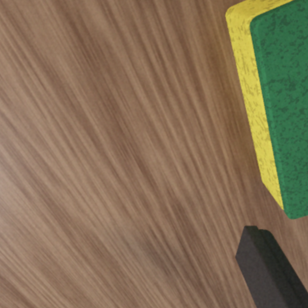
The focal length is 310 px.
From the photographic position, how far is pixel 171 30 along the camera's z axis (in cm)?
13.9

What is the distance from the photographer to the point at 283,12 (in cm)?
11.0

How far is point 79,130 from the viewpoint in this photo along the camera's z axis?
0.524ft

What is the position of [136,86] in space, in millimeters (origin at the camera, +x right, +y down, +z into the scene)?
(-9, -34, 151)

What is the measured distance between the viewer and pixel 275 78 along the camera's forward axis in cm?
12.3

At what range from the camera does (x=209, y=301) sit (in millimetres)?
257

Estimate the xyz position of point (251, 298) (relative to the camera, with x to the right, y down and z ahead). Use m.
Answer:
(0.077, 0.116, 0.261)

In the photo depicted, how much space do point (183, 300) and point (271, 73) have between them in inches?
7.80

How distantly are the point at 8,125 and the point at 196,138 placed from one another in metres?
0.100

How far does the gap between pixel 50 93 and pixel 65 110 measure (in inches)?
0.44

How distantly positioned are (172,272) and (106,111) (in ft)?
0.454

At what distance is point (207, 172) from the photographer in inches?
7.31

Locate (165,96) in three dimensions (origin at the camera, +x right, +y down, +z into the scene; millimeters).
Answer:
(6, -29, 156)

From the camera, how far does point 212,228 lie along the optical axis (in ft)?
0.695

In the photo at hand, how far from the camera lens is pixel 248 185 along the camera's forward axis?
0.641ft

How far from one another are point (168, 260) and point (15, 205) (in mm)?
112

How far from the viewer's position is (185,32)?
0.141 m
